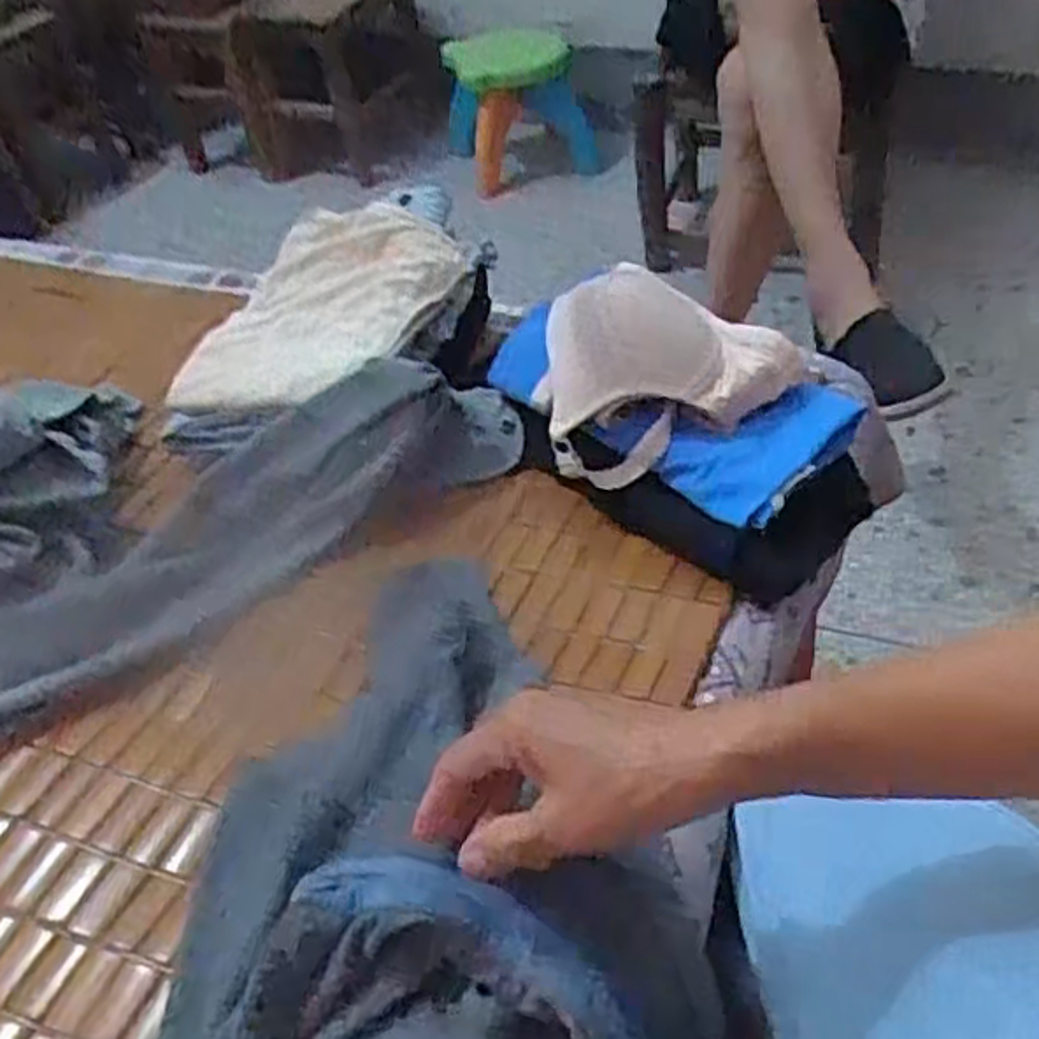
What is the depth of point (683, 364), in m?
0.65
